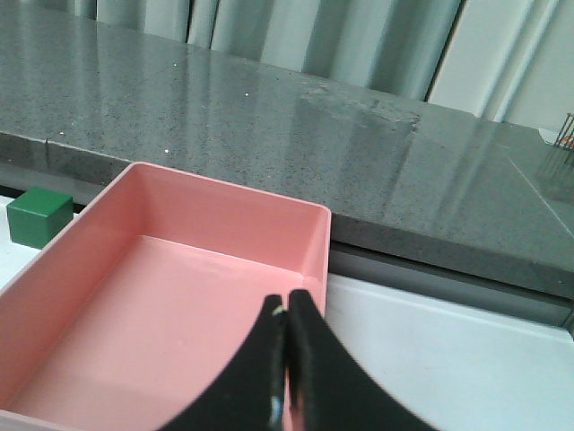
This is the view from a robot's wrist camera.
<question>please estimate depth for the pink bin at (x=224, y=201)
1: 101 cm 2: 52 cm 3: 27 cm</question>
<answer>2</answer>
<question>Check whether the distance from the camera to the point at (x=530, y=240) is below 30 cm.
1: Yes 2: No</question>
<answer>2</answer>
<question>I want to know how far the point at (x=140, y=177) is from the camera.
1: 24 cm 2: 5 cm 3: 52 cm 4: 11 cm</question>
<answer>3</answer>
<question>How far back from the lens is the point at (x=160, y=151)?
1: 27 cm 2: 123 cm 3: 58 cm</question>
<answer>3</answer>
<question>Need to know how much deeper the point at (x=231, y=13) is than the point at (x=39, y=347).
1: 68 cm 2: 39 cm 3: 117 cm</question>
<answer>1</answer>
